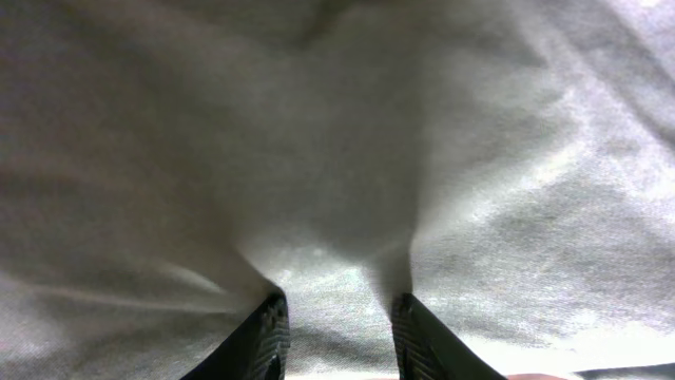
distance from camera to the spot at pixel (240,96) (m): 0.062
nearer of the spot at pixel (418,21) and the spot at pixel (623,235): spot at pixel (418,21)
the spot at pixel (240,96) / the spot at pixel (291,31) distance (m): 0.015
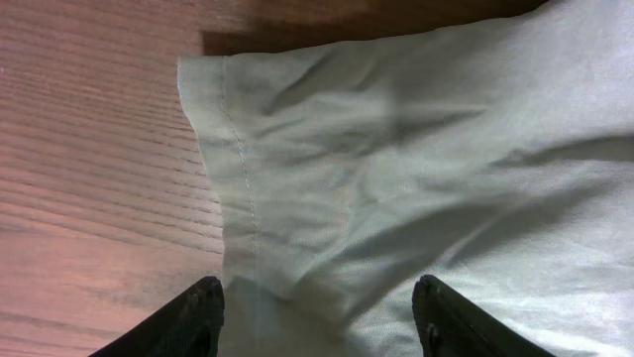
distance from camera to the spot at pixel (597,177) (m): 0.157
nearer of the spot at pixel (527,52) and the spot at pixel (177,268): spot at pixel (527,52)
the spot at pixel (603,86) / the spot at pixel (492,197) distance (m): 0.066
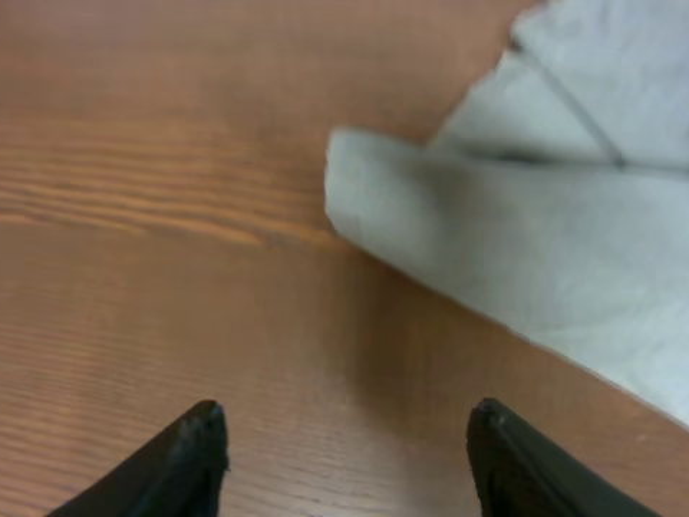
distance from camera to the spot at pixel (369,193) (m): 0.281
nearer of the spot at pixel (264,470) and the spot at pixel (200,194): spot at pixel (264,470)
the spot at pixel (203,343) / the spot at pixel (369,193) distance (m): 0.130
